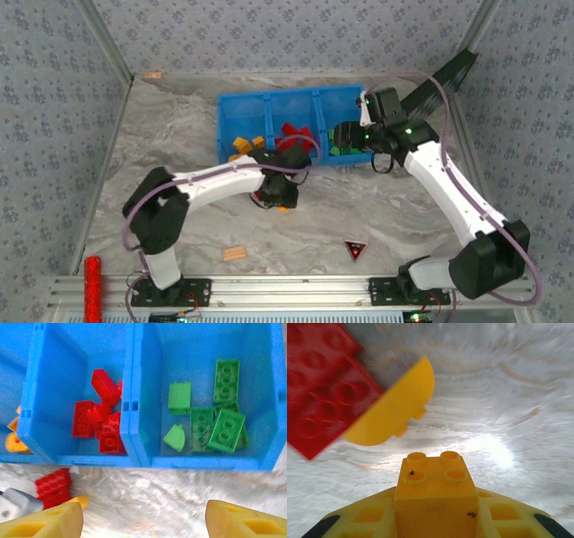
[request] Q: how far are the fingertips from the blue bin near <137, 381>? Report lengths in mm.
[reply] 159 millimeters
